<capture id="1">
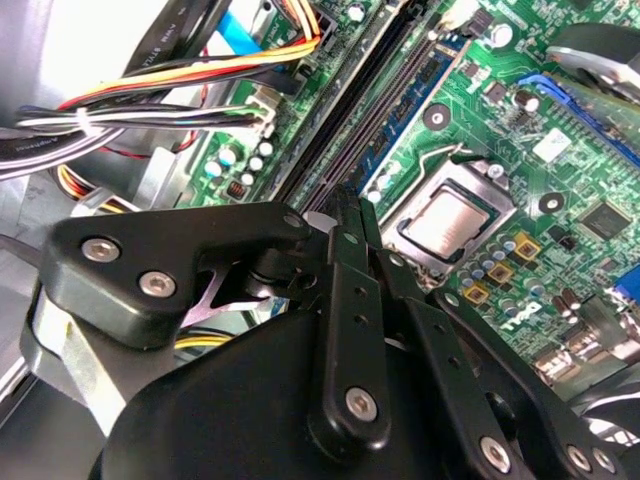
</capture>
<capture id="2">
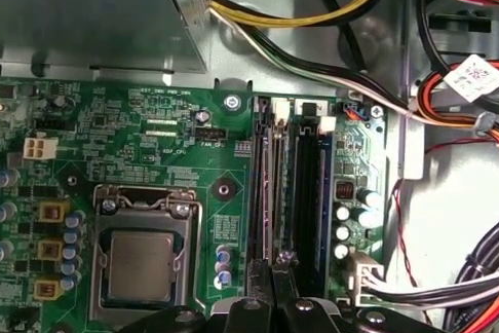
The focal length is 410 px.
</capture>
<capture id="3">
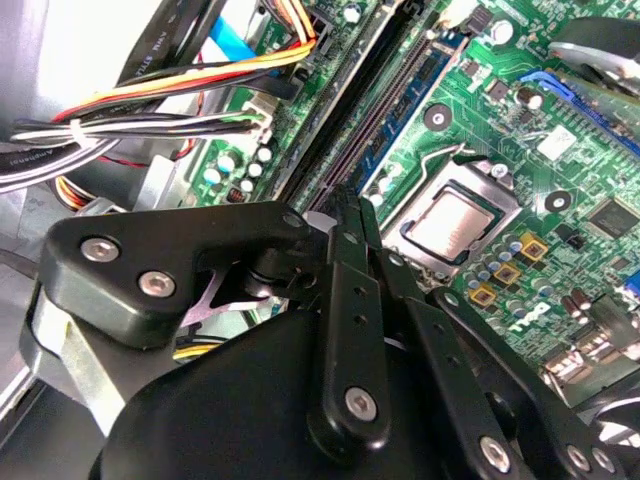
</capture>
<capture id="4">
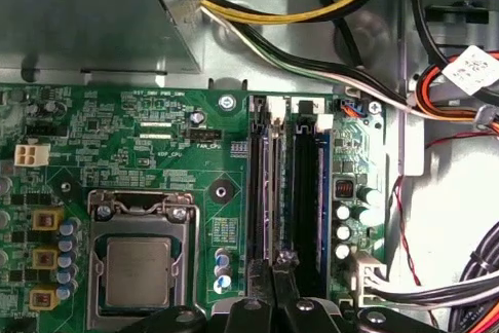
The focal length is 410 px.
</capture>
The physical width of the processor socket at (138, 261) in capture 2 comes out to 1 inch.
